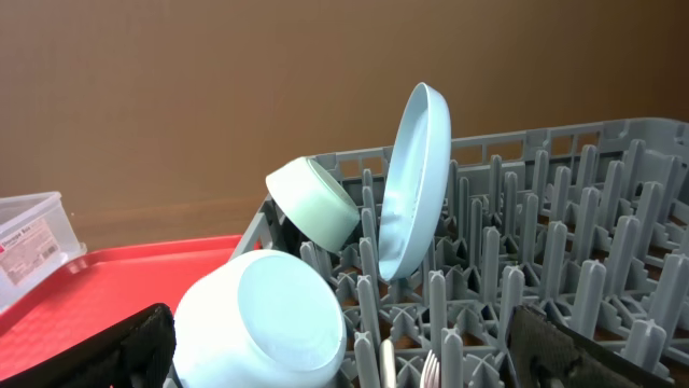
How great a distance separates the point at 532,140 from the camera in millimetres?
462

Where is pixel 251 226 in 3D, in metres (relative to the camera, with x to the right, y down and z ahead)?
(-0.087, 0.033, 0.338)

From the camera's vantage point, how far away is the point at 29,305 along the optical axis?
1.426 feet

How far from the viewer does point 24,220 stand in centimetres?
45.0

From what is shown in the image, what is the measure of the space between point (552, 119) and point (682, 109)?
0.195 meters

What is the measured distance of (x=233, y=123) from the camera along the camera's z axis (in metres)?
0.609

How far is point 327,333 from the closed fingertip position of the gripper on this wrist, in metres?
0.154

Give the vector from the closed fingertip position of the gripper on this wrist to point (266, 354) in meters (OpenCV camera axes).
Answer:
(-0.042, 0.055, 0.100)

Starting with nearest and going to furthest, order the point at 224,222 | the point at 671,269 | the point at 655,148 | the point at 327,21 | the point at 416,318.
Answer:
1. the point at 671,269
2. the point at 416,318
3. the point at 655,148
4. the point at 327,21
5. the point at 224,222

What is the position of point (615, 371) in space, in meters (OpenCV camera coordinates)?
(0.048, 0.031, 0.061)

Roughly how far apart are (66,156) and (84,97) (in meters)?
0.131

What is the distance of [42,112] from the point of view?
619 millimetres

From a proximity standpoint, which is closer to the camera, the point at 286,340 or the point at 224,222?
the point at 286,340

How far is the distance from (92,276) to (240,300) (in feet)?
1.311

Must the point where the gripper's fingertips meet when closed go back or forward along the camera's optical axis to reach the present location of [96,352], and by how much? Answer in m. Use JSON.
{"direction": "back", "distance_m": 0.029}

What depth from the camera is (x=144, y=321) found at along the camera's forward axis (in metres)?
0.081

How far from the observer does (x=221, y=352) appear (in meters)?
0.194

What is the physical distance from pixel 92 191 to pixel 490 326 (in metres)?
0.737

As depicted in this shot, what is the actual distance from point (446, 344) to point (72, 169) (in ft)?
2.462

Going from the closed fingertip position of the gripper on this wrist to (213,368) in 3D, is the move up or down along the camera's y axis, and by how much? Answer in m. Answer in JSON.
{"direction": "down", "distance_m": 0.063}

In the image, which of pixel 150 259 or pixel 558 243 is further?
pixel 150 259

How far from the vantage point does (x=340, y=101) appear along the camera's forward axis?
58.5cm

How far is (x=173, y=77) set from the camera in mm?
581

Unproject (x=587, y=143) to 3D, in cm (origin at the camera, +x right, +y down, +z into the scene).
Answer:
(32.6, -6.5, 45.8)

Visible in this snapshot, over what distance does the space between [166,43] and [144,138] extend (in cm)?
17.5

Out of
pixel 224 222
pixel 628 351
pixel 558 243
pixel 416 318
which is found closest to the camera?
pixel 628 351

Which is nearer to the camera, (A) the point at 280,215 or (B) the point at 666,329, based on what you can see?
(B) the point at 666,329
